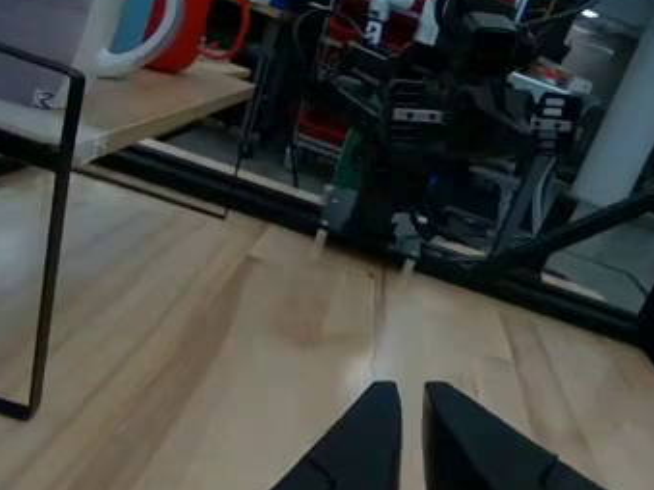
Lining up the fingers on the mug near (37, 2) means moving them 6.5 inches left and 3.6 inches up.
Along the tool axis, the mug near (37, 2) sits beyond the tool tip by 8.9 inches.
